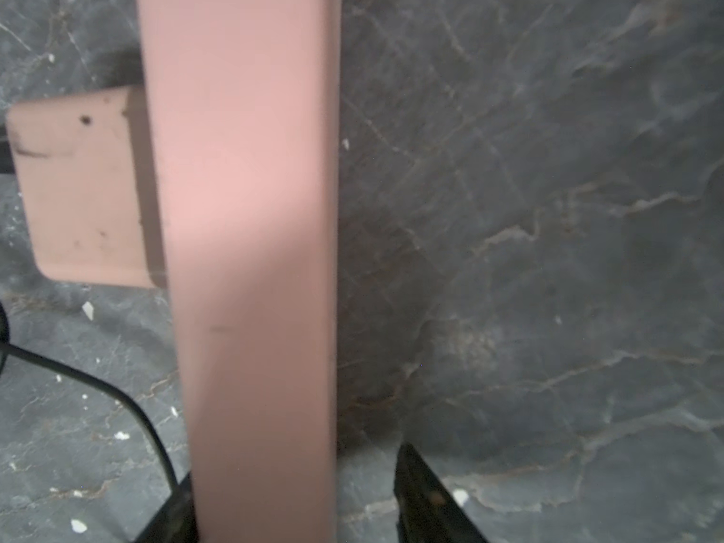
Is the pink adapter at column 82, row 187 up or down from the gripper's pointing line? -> up
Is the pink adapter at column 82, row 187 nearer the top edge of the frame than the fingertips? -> yes
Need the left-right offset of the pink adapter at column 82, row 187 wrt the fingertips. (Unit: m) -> 0.055 metres to the left
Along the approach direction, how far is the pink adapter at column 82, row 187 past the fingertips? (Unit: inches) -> roughly 0.5 inches
